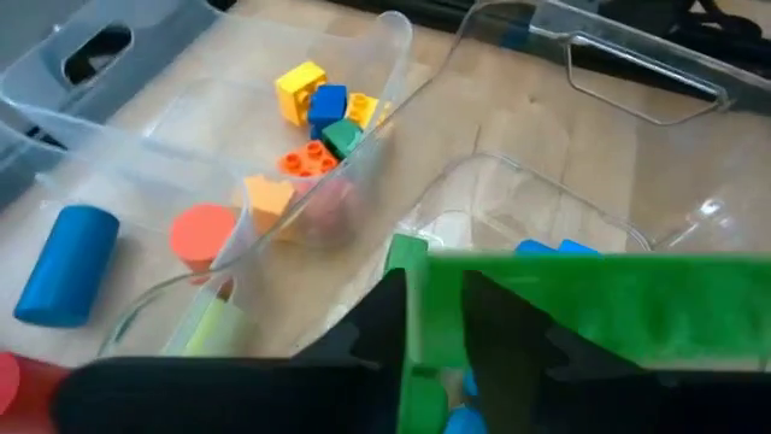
<question>Suppose both were swapped for identical balls at the same spots. Which ball would appear tinier, the blue block located at (328, 100) or the red cylinder located at (30, 377)?</question>
<answer>the blue block</answer>
<question>Going to the blue block located at (328, 100) after the red cylinder located at (30, 377), would the gripper head right or left?</question>
<answer>right</answer>
<question>Suppose the blue block located at (328, 100) and the red cylinder located at (30, 377) were aligned directly in front of the lens, one behind the other. Which would be hidden, the red cylinder located at (30, 377) or the blue block located at (328, 100)?</question>
<answer>the blue block</answer>
<question>When swapping the blue block located at (328, 100) and the red cylinder located at (30, 377), which object travels toward the left of the frame: the blue block located at (328, 100) or the red cylinder located at (30, 377)?</question>
<answer>the blue block</answer>
<question>Reading the photo row by row from the bottom, which of the blue block located at (328, 100) or the red cylinder located at (30, 377) would you reach first?</question>
<answer>the red cylinder</answer>
